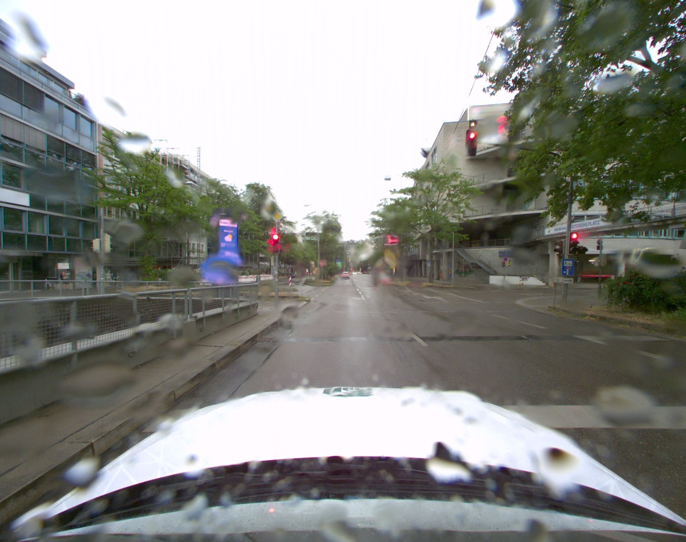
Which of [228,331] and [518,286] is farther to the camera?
[518,286]

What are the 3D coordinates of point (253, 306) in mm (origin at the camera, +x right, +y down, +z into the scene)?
(-2972, 1162, 10029)

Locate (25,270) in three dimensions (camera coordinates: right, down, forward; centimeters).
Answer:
(-2439, 1, 2324)

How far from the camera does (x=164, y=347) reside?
5313 millimetres

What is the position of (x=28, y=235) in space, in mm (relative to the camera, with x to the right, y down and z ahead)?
(-23309, -2584, 22429)

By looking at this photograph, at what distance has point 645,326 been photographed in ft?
26.8

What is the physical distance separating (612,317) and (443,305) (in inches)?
249

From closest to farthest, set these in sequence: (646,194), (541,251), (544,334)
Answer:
1. (544,334)
2. (646,194)
3. (541,251)

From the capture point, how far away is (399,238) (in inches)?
1724

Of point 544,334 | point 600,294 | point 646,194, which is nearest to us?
point 544,334

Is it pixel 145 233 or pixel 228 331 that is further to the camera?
pixel 145 233

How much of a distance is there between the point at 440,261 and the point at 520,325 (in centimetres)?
4503

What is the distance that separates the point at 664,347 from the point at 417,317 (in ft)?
19.7

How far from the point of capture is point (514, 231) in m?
43.7

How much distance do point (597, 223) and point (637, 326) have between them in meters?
19.5

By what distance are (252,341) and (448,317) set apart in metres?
6.87

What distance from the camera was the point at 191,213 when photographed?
2928 centimetres

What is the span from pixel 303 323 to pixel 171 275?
27557 mm

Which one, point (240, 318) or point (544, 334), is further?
point (240, 318)

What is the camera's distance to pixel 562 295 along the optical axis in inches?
809

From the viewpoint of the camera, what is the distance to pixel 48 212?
23.8 meters

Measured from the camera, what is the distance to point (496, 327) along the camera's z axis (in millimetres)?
8606

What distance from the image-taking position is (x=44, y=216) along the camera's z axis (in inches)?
930
